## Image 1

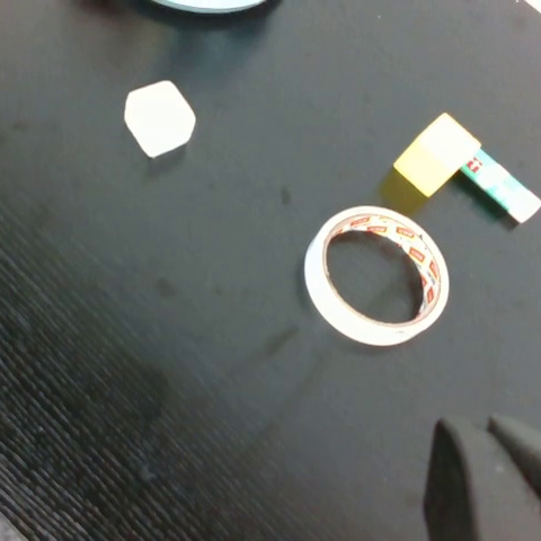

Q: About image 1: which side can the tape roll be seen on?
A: Right.
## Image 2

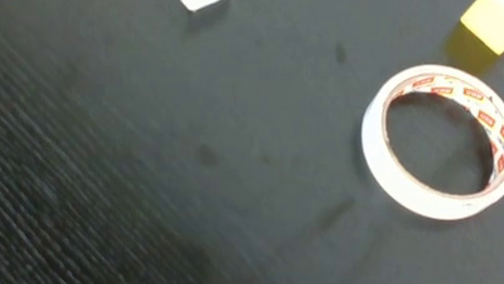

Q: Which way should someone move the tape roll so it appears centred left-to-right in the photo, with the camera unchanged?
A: Left.
